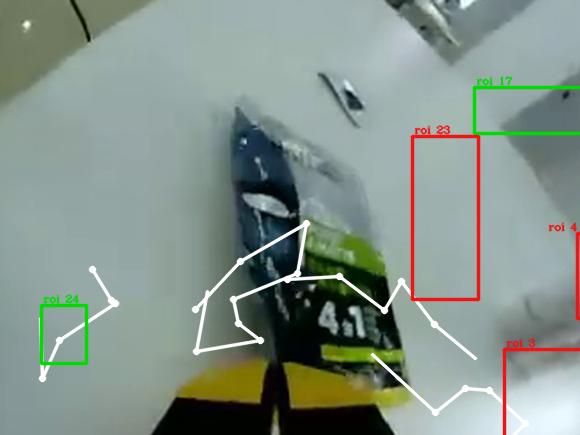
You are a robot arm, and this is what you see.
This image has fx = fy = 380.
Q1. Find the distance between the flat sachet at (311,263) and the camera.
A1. 7 in

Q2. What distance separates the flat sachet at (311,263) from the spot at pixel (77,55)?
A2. 6 in

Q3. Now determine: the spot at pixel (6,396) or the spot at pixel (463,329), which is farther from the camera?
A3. the spot at pixel (463,329)

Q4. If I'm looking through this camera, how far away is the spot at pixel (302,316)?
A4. 6 in

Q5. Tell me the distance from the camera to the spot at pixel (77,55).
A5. 6 in

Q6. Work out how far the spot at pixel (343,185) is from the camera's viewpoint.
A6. 10 in

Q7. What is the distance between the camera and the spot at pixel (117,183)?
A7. 6 in

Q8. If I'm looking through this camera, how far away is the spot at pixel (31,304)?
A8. 4 in

